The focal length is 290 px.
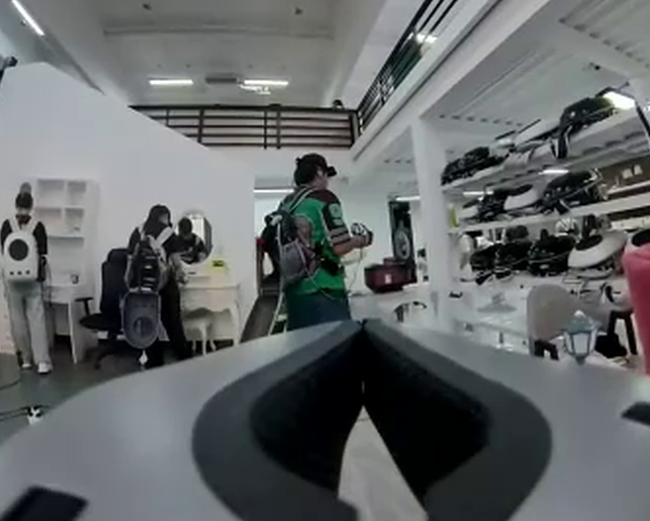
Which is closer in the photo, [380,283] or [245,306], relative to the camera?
[380,283]

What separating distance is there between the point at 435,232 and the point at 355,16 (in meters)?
4.30

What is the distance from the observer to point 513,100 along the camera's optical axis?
266.8 cm

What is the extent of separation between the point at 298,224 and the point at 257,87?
18.368 ft

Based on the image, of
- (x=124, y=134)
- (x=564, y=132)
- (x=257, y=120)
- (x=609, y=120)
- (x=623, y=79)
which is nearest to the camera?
(x=609, y=120)

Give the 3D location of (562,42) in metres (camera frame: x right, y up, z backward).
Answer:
(1.844, 1.575, -1.425)

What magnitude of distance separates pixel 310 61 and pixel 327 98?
94.2 centimetres

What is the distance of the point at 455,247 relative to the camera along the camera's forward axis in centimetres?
284.0

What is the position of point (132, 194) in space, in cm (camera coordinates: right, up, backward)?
(-222.2, 64.2, -306.4)

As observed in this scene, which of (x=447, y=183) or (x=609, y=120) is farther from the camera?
(x=447, y=183)

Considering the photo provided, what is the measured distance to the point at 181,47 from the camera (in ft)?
15.74

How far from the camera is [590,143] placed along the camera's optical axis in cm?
128.4

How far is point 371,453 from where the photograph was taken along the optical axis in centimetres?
52.2

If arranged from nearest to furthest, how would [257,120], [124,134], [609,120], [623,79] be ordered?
[609,120] → [623,79] → [124,134] → [257,120]

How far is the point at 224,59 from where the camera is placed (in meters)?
5.31

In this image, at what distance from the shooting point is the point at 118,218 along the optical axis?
9.984ft

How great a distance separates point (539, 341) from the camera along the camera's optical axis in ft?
3.69

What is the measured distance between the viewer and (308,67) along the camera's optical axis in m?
5.62

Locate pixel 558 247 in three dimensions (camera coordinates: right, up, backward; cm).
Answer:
(159.0, 0.5, -170.2)

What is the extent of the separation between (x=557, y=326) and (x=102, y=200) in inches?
163.02

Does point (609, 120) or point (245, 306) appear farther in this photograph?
point (245, 306)

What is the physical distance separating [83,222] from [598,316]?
449.5 cm

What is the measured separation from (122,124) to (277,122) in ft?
8.63
